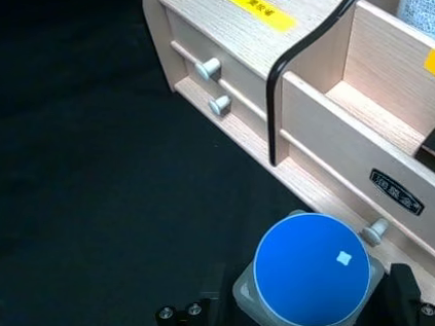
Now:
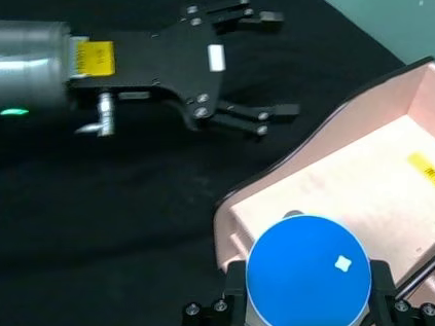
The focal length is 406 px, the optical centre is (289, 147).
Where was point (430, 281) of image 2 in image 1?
[361, 3]
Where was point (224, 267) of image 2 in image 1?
[176, 88]
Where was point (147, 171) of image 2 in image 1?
[87, 26]
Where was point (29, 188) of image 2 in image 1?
out of view
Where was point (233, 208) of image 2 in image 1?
out of view
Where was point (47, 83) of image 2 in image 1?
out of view
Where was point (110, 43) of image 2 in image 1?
out of view
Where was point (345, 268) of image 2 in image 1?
moved
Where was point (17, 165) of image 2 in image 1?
out of view
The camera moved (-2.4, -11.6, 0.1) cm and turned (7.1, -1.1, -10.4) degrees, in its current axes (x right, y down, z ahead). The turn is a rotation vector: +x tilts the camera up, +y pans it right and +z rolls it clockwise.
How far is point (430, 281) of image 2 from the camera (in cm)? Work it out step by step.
In image 1: (361, 3)
Lens distortion: small
Without the rotation = (361, 3) rotated by (-7.1, 1.1, 10.4) degrees = (386, 72)
Disparity in y = 72 - 281 = -209 px
Pixels from centre = 72 - 147 = -75 px
Depth = (focal length × move down - pixels from centre × move ahead) / disparity = (406 × (-11.6) - (-75) × 0.1) / (-209) = (-4709.6 - (-7.5)) / (-209) = -4702.1 / (-209) = 22.5 cm
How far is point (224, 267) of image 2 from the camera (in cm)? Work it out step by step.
In image 1: (176, 88)
Lens distortion: small
Without the rotation = (176, 88) rotated by (-7.1, 1.1, 10.4) degrees = (193, 120)
Disparity in y = 120 - 267 = -147 px
Pixels from centre = 120 - 147 = -27 px
Depth = (focal length × move down - pixels from centre × move ahead) / disparity = (406 × (-11.6) - (-27) × 0.1) / (-147) = (-4709.6 - (-2.7)) / (-147) = -4706.9 / (-147) = 32.0 cm
